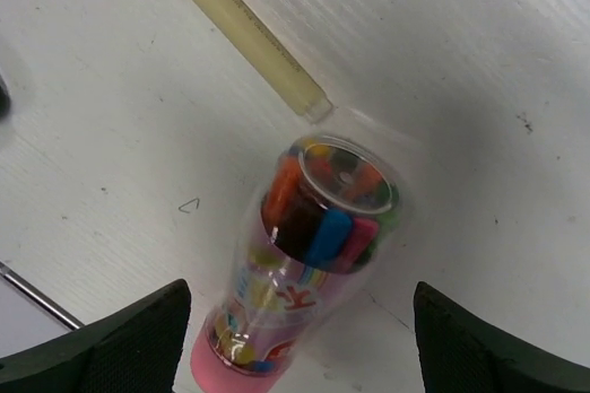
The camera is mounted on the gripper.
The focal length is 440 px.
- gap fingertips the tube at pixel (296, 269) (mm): 13
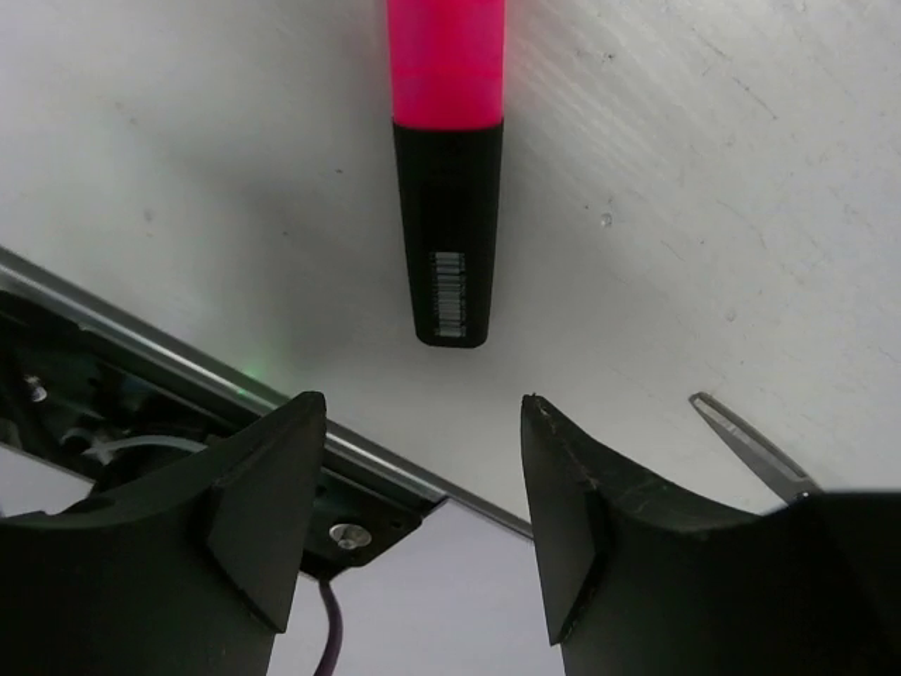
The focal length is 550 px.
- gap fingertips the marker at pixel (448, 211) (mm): 52
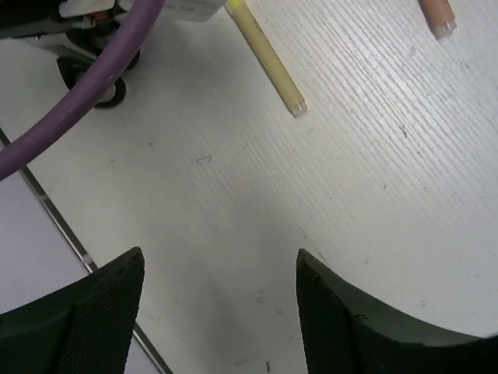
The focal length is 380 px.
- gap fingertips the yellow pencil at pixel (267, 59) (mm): 159
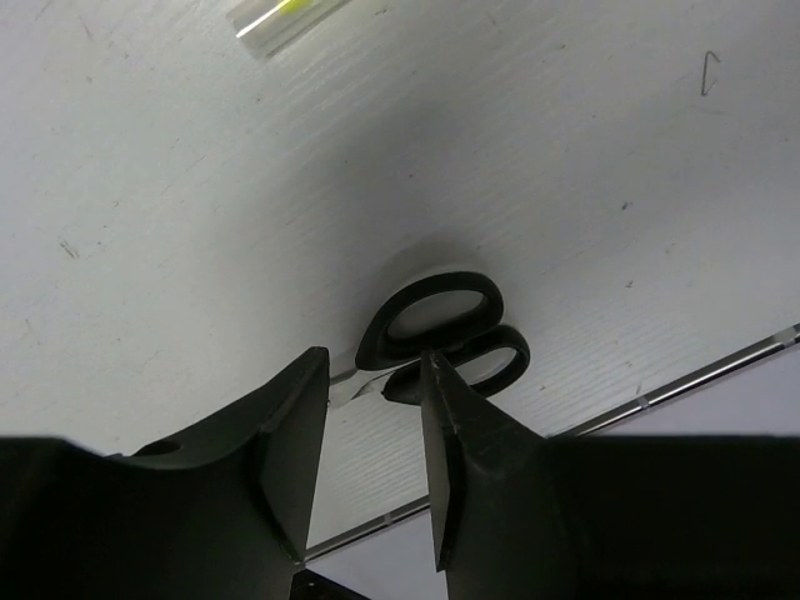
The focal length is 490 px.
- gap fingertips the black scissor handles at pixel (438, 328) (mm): 48
